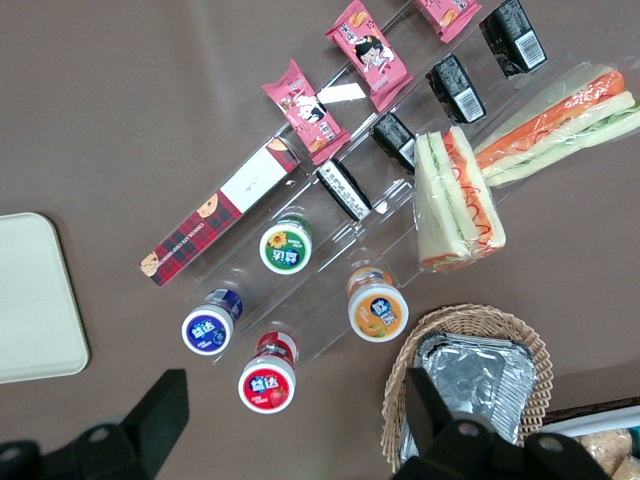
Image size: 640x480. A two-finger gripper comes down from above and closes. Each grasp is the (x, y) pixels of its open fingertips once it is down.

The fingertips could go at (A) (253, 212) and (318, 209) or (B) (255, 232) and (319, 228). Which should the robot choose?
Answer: B

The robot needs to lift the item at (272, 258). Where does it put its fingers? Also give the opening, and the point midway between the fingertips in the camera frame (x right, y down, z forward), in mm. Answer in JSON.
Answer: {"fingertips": [[258, 227], [317, 259]], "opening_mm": 76, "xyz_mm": [-41, 3, 436]}

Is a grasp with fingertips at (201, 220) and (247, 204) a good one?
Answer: No

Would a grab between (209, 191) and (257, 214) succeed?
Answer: Yes

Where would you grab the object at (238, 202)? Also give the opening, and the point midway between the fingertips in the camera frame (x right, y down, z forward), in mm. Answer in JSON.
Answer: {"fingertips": [[206, 193], [241, 230]], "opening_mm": 64, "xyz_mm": [-128, -36, 493]}

